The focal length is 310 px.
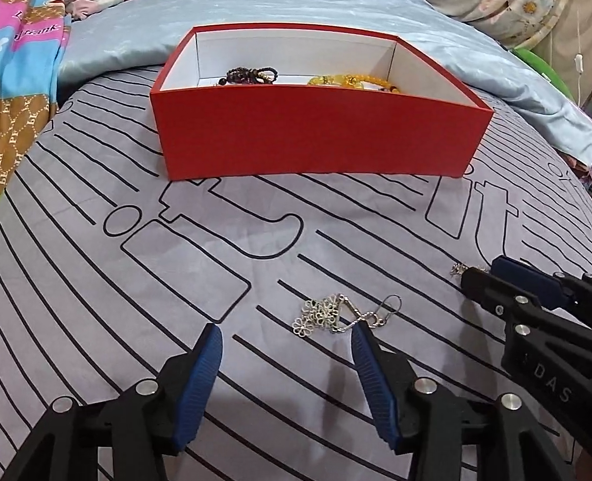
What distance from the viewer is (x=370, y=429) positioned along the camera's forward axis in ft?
0.371

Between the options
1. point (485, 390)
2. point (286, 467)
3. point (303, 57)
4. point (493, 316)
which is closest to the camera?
point (286, 467)

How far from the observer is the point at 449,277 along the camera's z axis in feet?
0.541

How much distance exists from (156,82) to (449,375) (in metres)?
0.227

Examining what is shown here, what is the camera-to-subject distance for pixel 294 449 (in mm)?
106

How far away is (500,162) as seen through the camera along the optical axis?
0.251 meters

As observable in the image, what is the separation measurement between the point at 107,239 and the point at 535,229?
0.318 metres

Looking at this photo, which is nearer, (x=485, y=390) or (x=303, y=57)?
(x=485, y=390)

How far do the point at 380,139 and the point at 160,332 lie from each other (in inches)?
6.73

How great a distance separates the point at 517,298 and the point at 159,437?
0.149m

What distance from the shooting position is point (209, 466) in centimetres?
9.6

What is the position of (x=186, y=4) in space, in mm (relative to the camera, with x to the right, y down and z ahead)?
(-220, -491, 459)

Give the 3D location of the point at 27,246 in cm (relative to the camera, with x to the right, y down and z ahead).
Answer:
(-17.7, 0.3, 14.4)

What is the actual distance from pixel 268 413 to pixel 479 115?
0.223m

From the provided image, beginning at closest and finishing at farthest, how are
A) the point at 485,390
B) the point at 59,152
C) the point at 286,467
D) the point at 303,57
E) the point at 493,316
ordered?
1. the point at 286,467
2. the point at 485,390
3. the point at 493,316
4. the point at 59,152
5. the point at 303,57

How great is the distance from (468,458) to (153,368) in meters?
0.158

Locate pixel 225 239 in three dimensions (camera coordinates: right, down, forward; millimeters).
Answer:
(-39, -1, 165)

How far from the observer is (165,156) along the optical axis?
6.82 inches

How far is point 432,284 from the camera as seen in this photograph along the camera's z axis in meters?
0.161

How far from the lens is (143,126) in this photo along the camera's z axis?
22.8 cm

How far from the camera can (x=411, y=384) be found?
0.075m

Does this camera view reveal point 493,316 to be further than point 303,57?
No
